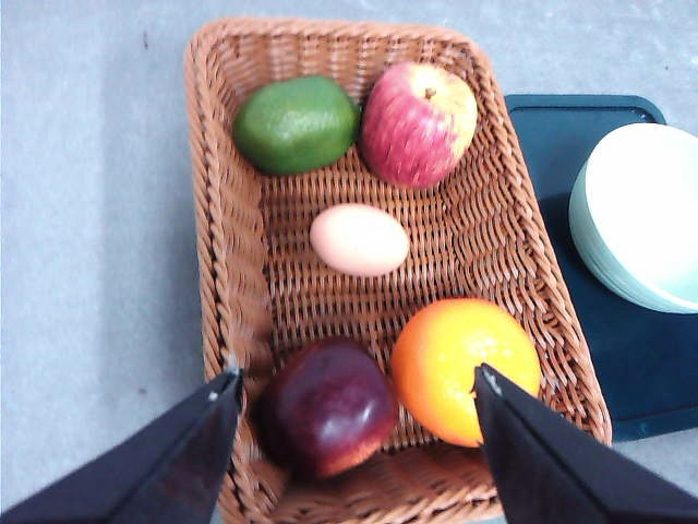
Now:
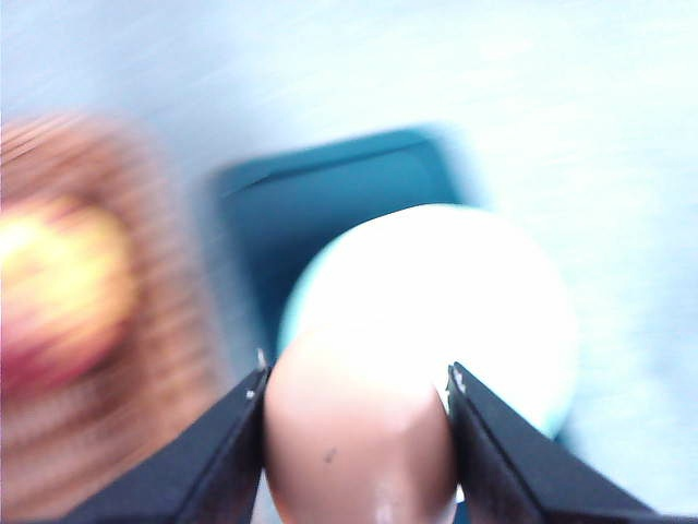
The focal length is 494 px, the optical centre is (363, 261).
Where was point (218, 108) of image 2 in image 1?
[506, 59]
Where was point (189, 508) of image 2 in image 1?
on the gripper
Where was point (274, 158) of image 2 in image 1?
[545, 95]
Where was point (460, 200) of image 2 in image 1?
hidden
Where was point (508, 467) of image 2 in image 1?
on the gripper
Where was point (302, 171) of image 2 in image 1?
[563, 108]
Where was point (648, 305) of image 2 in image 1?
out of view
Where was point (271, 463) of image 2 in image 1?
on the gripper
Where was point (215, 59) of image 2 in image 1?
[505, 28]
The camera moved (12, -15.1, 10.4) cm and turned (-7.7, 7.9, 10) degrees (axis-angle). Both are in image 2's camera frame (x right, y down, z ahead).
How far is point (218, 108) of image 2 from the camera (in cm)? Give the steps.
Same point in image 1: (506, 59)
Lens distortion: small
Corrected for the turn = (506, 59) rotated by (7.7, -7.9, -10) degrees = (398, -34)
Disparity in x = 398 - 218 = 180 px
Pixels from centre = 398 - 363 = 35 px
Depth = (focal length * move right - pixels from centre * move ahead) / disparity = (494 * 12 - 35 * 10.4) / 180 = (5928 - 364) / 180 = 5564 / 180 = 30.9 cm
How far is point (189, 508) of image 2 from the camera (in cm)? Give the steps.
Same point in image 1: it moves with the camera, so can't triangulate
Depth: about 7.7 cm
